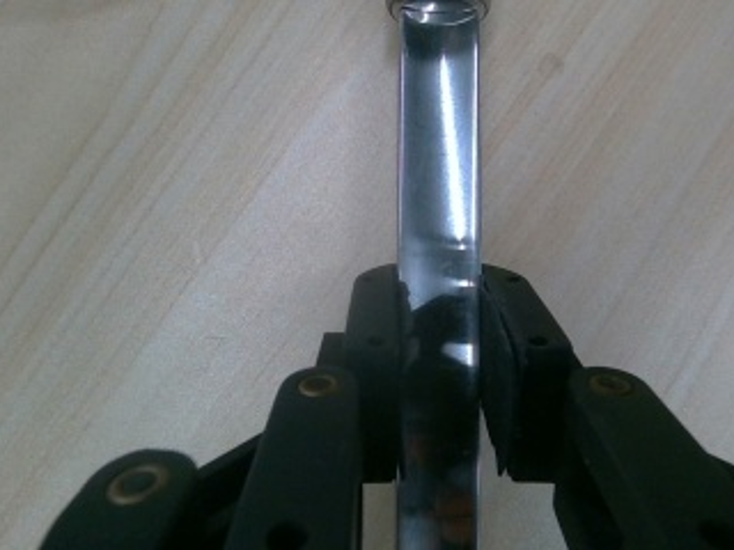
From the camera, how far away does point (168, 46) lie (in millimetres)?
118

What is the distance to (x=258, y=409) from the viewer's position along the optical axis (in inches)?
4.44

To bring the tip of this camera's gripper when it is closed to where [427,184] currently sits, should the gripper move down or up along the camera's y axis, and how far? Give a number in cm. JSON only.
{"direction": "up", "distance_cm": 2.3}

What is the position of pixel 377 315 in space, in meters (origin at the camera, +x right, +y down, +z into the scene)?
(0.002, 0.006, 0.078)

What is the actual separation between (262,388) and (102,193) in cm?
5.8

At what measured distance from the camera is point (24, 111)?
0.12 m

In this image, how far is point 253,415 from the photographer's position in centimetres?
11.3

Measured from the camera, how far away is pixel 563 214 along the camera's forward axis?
0.374 feet

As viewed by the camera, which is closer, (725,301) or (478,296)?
(478,296)

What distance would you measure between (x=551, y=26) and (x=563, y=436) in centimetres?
9.7

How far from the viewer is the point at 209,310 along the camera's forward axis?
114 mm

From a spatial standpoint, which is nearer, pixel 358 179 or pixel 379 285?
pixel 379 285

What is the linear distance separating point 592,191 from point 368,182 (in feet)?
0.17

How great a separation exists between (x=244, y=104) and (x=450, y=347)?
0.07m

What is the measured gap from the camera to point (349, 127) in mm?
116

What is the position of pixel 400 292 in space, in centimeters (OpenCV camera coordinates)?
(0.6, 0.3, 8.5)

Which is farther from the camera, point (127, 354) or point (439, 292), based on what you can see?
point (127, 354)

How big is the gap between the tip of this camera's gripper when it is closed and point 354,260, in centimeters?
2.1

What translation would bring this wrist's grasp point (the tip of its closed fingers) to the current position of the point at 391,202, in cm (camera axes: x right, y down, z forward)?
(-0.9, -2.4, 0.2)

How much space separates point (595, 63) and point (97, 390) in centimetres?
13.8

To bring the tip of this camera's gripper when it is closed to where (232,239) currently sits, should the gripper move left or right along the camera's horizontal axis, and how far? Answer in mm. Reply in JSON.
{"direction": "left", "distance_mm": 45}

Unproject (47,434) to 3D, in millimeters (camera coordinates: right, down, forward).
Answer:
(-71, 35, 113)

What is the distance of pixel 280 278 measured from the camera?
4.50 inches

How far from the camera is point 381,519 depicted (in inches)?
4.22

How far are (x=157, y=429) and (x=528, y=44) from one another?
0.12 metres
